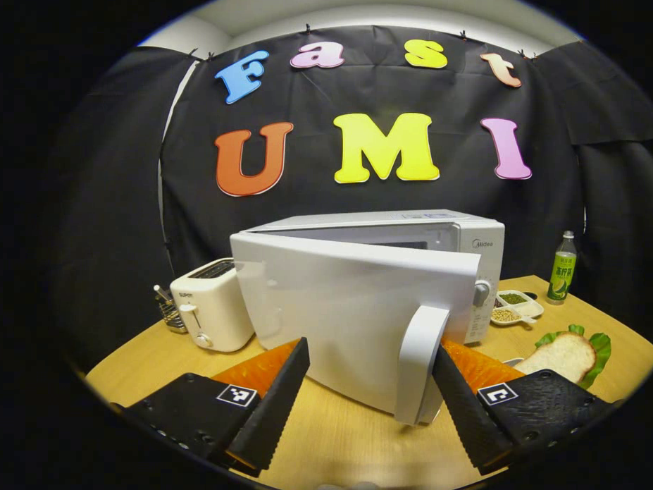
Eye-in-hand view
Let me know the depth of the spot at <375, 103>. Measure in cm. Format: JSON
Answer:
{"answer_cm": 63.1}
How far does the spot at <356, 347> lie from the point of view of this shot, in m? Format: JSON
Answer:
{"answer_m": 0.175}
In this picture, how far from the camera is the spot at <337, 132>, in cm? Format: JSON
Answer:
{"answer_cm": 66.8}
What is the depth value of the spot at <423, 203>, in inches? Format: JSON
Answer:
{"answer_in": 25.9}
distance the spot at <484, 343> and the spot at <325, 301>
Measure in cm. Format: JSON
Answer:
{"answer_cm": 31.8}
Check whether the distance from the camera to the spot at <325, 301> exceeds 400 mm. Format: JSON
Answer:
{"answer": false}
